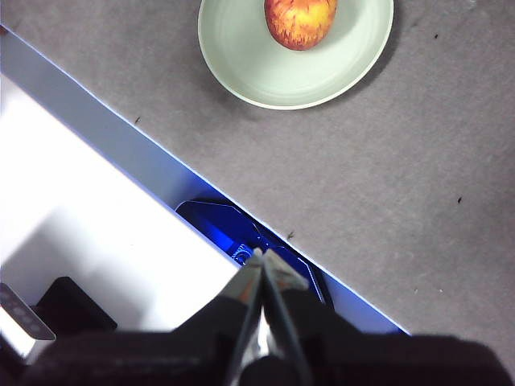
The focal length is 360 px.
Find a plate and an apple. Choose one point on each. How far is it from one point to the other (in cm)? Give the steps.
Plate: at (273, 72), depth ≈ 39.3 cm
Apple: at (301, 21), depth ≈ 33.0 cm
Offset in the image plane ≈ 3.4 cm
Depth offset = 39.3 - 33.0 = 6.3 cm
Distance = sqrt(offset in the image plane^2 + depth offset^2) = sqrt(3.4^2 + 6.3^2) = 7.2 cm
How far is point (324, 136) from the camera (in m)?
0.376
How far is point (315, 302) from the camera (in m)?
0.094
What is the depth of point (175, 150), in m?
0.404
